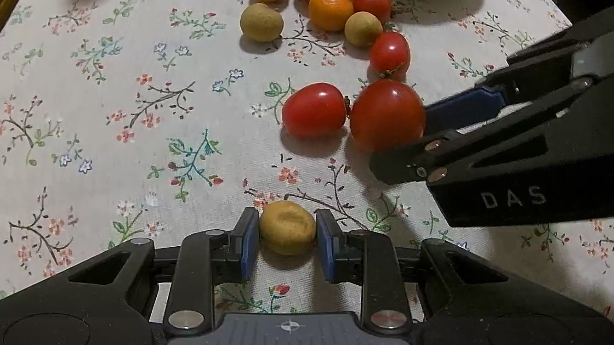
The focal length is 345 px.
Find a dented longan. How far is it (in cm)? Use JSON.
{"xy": [287, 226], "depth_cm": 14.1}
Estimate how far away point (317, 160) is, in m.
0.188
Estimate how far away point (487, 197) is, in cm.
8.4
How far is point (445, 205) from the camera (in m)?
0.099
